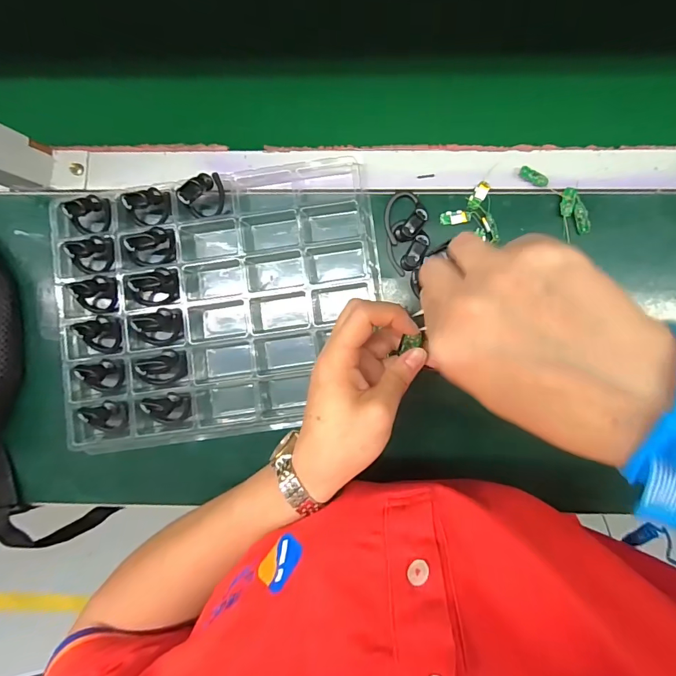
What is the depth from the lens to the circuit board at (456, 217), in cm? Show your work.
Opposite edges: (439, 219), (470, 216)
Actual size across the line of sight ≈ 3.0 cm
Size in the image = √((470 − 439)² + (219 − 216)²) = 31 px
Focal length ≈ 400 px
Depth = focal length × actual size / size in the image = 400 × 3.0 / 31 = 38.7 cm
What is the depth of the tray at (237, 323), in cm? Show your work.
Opposite edges: (58, 321), (381, 280)
Actual size across the line of sight ≈ 29.7 cm
Size in the image = √((381 − 58)² + (321 − 280)²) = 326 px
Depth = focal length × actual size / size in the image = 400 × 29.7 / 326 = 36.4 cm
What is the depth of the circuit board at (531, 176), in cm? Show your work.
Opposite edges: (519, 170), (548, 185)
Actual size across the line of sight ≈ 3.1 cm
Size in the image = √((548 − 519)² + (185 − 170)²) = 33 px
Depth = focal length × actual size / size in the image = 400 × 3.1 / 33 = 37.6 cm
